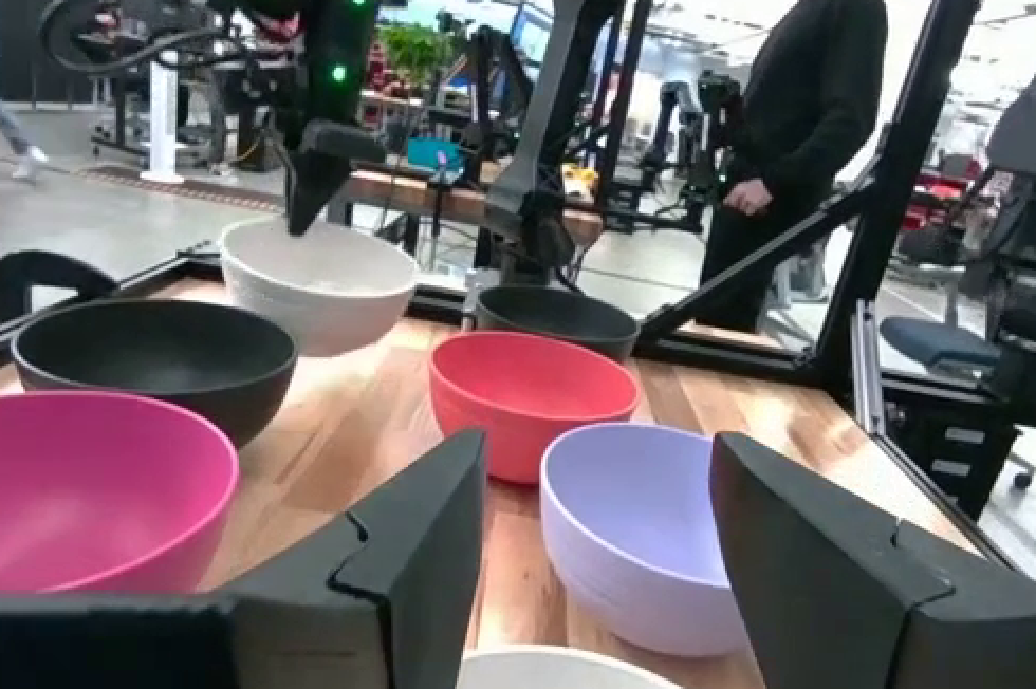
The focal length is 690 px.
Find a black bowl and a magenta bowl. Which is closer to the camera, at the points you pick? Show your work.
Black bowl: at (193, 354), depth ≈ 47.6 cm
Magenta bowl: at (47, 491), depth ≈ 30.8 cm
Depths: 30.8 < 47.6
Answer: magenta bowl
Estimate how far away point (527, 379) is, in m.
0.55
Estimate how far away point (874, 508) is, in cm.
7.7
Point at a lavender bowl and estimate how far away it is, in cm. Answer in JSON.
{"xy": [631, 529], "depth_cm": 39.7}
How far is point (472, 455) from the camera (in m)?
0.10
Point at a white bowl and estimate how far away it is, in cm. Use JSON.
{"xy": [523, 681], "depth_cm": 23.1}
